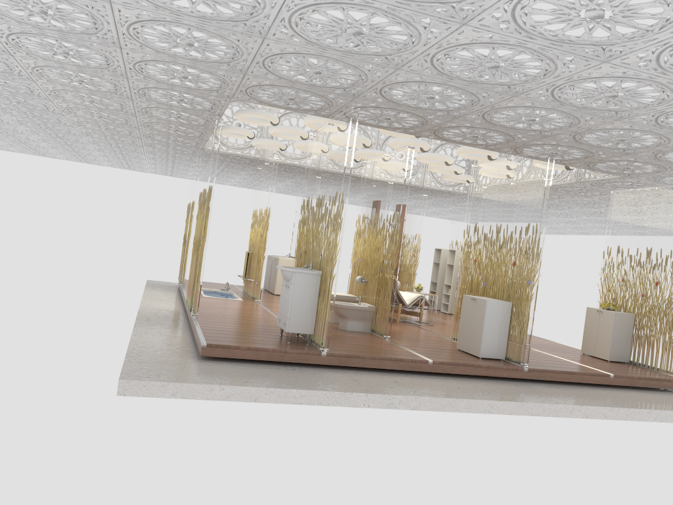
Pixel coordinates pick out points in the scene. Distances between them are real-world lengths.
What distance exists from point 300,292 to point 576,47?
3.61 metres

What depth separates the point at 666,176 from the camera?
8557 millimetres

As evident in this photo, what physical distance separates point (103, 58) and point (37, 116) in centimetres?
508

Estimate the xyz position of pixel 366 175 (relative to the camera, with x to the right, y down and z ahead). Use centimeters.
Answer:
(48, -123, 930)

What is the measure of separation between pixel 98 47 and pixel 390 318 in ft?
15.5

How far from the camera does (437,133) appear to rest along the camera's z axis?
7.71 metres

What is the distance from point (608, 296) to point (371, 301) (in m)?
3.81

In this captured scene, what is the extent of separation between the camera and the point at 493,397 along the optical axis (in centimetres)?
580

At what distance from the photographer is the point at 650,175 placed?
8.66 meters

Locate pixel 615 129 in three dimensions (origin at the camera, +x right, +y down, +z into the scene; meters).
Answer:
(3.06, -1.35, 6.40)

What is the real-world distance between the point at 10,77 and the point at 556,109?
22.3 ft

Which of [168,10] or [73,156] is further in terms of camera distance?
[73,156]

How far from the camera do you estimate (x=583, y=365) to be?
7759mm

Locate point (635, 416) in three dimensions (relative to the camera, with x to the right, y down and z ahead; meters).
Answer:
(3.16, 1.73, 6.16)

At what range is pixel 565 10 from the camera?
12.3 ft

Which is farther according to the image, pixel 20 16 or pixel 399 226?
pixel 399 226

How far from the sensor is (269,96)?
22.7 ft

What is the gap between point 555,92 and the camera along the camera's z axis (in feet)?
17.7

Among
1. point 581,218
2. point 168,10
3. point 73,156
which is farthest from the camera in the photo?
point 73,156

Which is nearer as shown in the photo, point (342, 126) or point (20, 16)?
point (20, 16)

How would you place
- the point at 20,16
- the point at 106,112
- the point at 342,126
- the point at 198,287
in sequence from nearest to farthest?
the point at 20,16, the point at 342,126, the point at 198,287, the point at 106,112

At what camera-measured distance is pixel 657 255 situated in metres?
8.29

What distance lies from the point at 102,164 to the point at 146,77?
1179 cm
